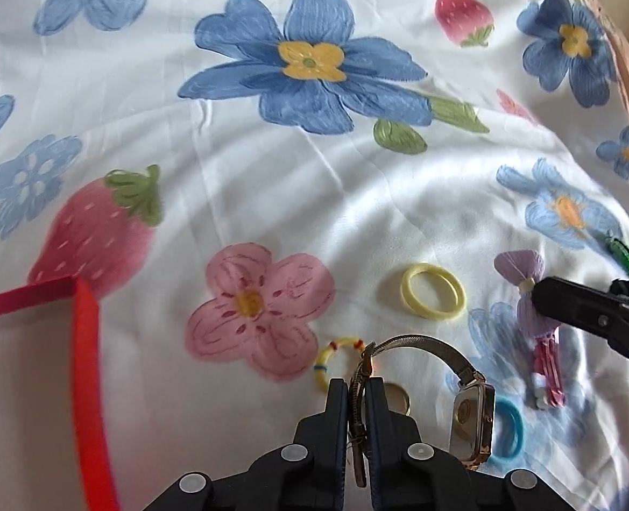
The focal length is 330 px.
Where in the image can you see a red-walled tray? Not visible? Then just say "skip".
column 87, row 366

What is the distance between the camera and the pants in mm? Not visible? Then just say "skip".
skip

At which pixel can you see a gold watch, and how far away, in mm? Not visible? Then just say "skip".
column 429, row 345, 128 millimetres

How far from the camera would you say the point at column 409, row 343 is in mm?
Approximately 130 millimetres

